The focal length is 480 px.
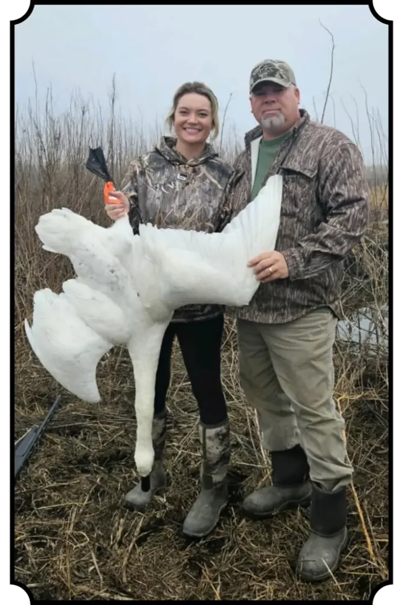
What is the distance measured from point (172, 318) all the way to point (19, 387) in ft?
6.85

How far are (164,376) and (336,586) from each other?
124 centimetres

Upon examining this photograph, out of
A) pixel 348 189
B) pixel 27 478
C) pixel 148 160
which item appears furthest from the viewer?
pixel 27 478

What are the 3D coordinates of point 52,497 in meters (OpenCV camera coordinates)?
(-0.87, 1.13, 2.81)

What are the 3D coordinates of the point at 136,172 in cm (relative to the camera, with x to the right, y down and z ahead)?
(-30, -60, 225)

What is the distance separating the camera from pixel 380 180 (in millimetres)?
3613

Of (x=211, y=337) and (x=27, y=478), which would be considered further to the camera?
(x=27, y=478)

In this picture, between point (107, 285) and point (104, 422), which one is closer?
point (107, 285)

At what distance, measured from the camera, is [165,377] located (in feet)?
8.24

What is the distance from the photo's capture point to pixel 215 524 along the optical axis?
8.31ft

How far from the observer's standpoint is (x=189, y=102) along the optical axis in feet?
6.98

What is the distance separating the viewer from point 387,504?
2.58m

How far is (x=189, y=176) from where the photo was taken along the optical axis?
219cm

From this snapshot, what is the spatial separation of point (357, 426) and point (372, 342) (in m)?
0.62

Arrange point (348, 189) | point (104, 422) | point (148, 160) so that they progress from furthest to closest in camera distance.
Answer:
1. point (104, 422)
2. point (148, 160)
3. point (348, 189)

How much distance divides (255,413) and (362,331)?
1021 millimetres

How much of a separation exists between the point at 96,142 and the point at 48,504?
10.5ft

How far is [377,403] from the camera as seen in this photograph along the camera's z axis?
11.1 ft

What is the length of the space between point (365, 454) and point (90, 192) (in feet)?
9.87

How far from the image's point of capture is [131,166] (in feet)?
7.45

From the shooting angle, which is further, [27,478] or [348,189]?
[27,478]

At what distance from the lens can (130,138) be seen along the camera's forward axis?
473cm

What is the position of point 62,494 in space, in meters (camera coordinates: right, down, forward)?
(-0.81, 1.12, 2.83)
